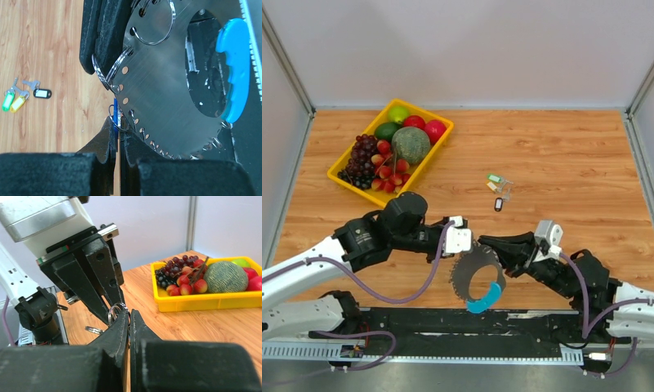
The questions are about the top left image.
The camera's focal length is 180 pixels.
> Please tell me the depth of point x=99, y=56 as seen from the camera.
8.2 centimeters
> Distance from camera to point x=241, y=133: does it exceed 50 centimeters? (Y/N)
N
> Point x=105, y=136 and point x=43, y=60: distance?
39.0 centimeters
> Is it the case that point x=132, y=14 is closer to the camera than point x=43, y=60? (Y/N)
Y
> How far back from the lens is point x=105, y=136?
9.9 centimeters
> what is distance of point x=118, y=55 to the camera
8.8 centimeters
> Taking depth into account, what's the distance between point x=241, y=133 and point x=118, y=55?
30.4 centimeters
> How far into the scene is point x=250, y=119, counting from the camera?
31.2 centimeters
